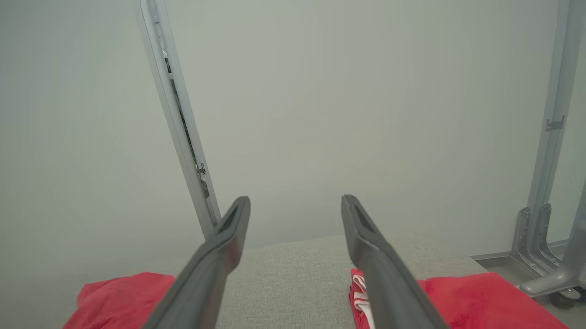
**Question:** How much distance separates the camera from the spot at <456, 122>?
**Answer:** About 23.3 inches.

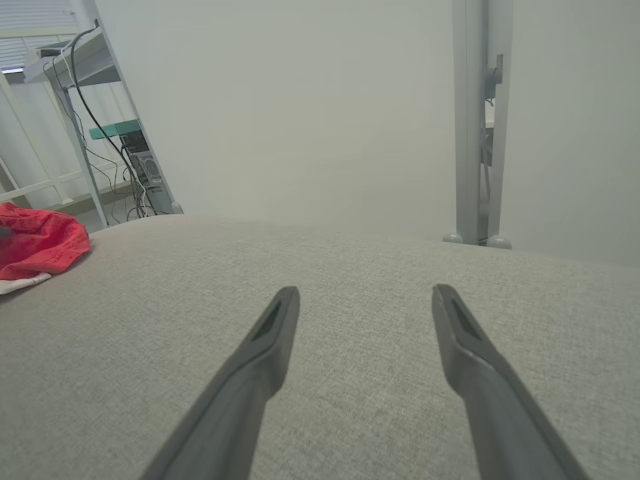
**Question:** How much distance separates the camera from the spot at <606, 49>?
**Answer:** About 13.1 inches.

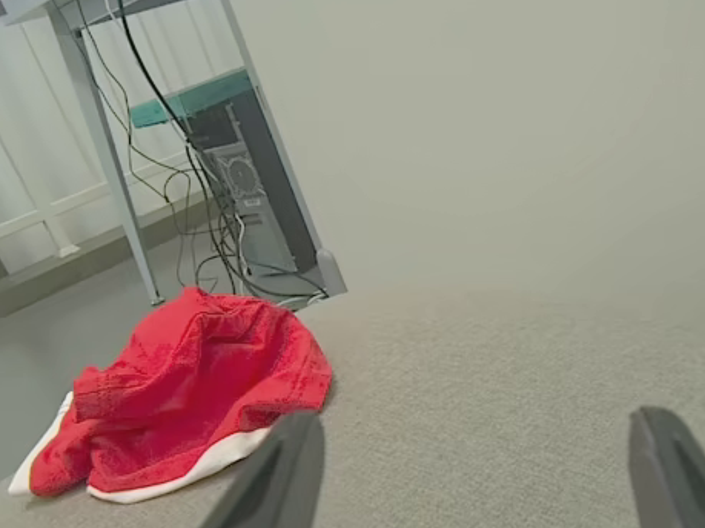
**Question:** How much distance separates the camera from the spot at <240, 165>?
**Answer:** About 77.4 inches.

